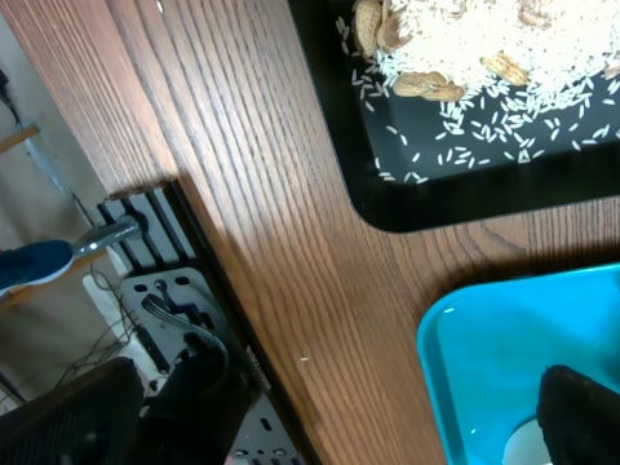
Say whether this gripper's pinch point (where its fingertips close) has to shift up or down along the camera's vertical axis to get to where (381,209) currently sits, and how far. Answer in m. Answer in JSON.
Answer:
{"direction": "up", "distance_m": 0.046}

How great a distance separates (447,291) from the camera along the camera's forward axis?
0.273m

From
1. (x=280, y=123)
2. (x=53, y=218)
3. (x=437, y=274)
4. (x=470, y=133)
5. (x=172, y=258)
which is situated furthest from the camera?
(x=53, y=218)

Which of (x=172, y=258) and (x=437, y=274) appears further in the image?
(x=172, y=258)

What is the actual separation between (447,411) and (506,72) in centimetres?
24.4

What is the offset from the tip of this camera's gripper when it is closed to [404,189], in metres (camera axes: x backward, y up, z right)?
(-0.145, 0.059, 0.049)

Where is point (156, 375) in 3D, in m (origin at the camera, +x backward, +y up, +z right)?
(-1.695, -0.563, -0.600)

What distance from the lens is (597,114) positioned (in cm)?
19.7

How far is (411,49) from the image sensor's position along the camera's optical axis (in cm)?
19.8

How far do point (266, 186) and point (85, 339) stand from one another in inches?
73.12

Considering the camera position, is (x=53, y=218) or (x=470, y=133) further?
(x=53, y=218)

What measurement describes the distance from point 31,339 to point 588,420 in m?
2.271

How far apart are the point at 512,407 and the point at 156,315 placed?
274 mm

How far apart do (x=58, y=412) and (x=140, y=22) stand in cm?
22.6

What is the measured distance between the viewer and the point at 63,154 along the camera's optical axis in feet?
4.550

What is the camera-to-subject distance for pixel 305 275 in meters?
0.295

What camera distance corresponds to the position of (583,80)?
7.53 inches

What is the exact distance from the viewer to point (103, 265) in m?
1.584

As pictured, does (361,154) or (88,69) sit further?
(88,69)

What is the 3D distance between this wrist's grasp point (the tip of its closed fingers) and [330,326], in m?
0.220

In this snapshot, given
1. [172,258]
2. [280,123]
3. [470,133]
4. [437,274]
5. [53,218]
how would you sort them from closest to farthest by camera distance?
1. [470,133]
2. [280,123]
3. [437,274]
4. [172,258]
5. [53,218]

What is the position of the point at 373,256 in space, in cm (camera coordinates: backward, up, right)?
(-27.4, -1.6, 4.2)

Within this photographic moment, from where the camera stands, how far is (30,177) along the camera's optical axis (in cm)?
147.3

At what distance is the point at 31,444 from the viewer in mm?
66

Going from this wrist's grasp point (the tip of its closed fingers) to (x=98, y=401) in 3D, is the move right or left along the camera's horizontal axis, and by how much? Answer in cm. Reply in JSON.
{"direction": "left", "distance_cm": 4.6}

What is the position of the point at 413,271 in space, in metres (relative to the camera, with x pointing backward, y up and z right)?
(-0.272, -0.026, 0.069)

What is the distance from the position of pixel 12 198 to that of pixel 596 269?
1788mm
